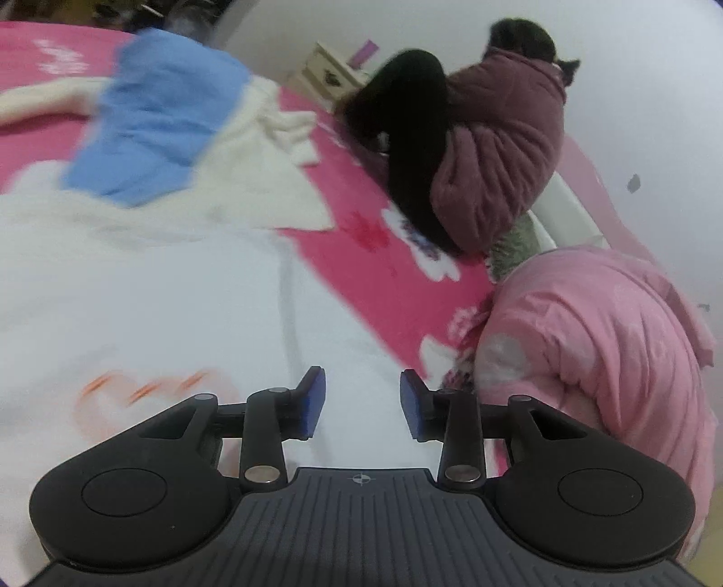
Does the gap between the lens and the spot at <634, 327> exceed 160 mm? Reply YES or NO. YES
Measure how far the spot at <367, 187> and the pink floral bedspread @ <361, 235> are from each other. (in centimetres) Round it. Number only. 21
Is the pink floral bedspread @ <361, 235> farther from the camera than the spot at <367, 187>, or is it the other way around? spot at <367, 187>
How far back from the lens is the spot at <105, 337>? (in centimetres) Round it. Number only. 19
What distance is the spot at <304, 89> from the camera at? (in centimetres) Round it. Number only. 136
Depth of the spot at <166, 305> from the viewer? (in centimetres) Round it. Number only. 25
